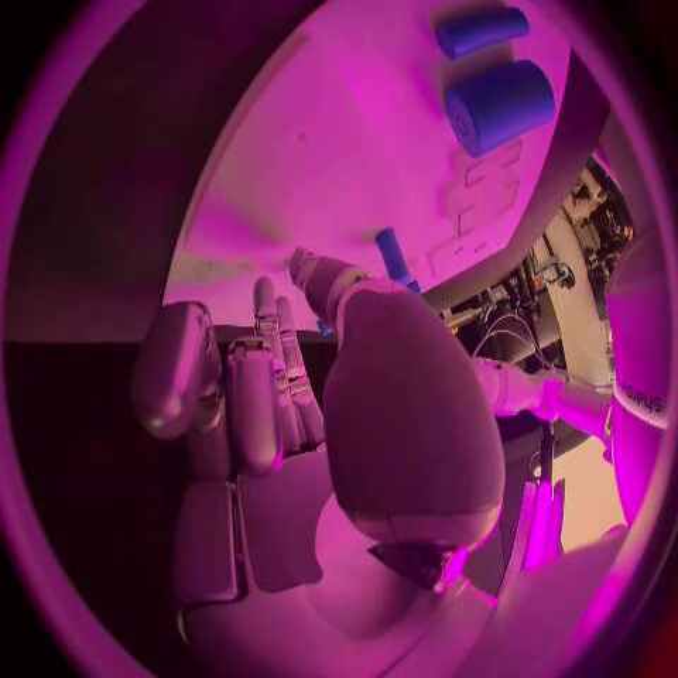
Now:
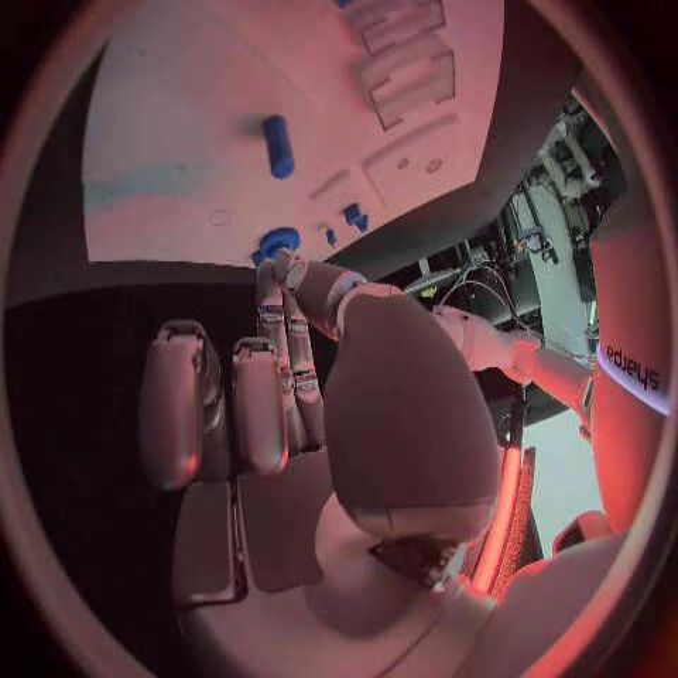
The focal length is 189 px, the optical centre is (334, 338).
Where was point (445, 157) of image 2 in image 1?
[490, 239]
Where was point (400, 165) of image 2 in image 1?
[456, 251]
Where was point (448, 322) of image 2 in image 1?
[483, 374]
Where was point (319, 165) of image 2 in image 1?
hidden
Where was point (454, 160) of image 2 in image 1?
[494, 238]
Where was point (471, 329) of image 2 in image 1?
[504, 378]
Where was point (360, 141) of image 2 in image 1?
[433, 238]
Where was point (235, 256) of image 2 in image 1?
[302, 322]
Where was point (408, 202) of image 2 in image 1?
[452, 272]
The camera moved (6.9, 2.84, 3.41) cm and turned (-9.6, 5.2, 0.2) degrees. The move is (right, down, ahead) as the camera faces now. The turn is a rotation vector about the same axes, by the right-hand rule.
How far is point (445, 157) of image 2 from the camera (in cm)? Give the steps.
Match in image 1: (490, 239)
Lens distortion: too large to triangulate
Depth by eye ≈ 17.2 cm
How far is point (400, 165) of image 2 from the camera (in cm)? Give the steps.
Match in image 1: (456, 251)
Lens distortion: too large to triangulate
Depth by eye ≈ 17.6 cm
